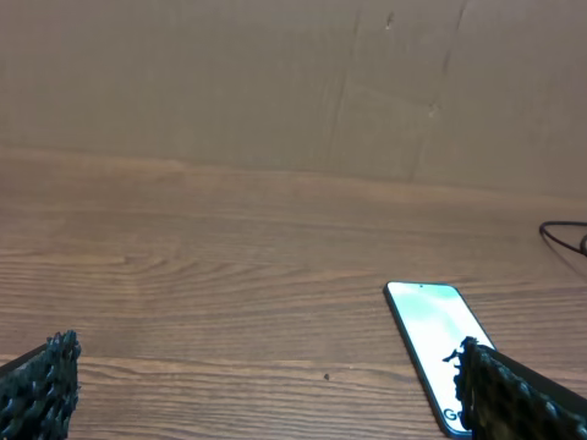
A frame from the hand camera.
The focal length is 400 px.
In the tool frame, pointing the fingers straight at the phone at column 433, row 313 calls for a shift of 14.8 centimeters to the right and 16.4 centimeters down.
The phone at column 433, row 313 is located 31.0 centimeters from the end effector's fingertips.
